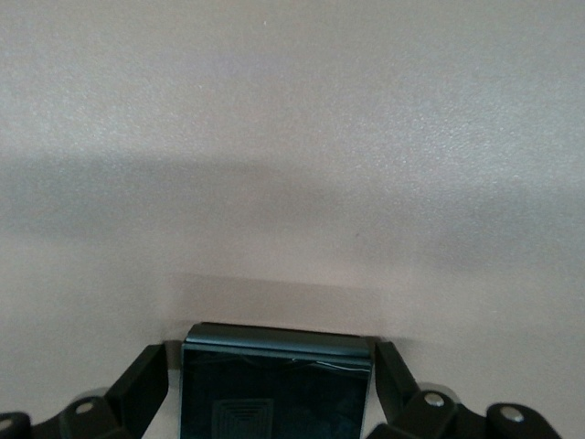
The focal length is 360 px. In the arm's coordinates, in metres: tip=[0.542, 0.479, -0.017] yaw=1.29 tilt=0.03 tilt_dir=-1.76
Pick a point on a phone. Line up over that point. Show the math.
Phone: pixel (274, 389)
Where the gripper would land: (271, 349)
Gap right in the picture ≈ 0.004 m
Gap up in the picture ≈ 0.001 m
Picture right, in the arm's axes = (cos(yaw), sin(yaw)) = (cos(1.29), sin(1.29)) = (0.277, 0.961)
Picture up, in the arm's axes = (-sin(yaw), cos(yaw)) = (-0.961, 0.277)
Move = gap right · picture right + gap up · picture up = 0.004 · (0.277, 0.961) + 0.001 · (-0.961, 0.277) = (0.000, 0.004) m
Goal = tip + move = (0.542, 0.479) + (0.000, 0.004) = (0.542, 0.483) m
Distance to move = √(0.000² + 0.004²) = 0.004 m
Lined up before the move (within 0.02 m)? 0.004 < 0.02, so yes
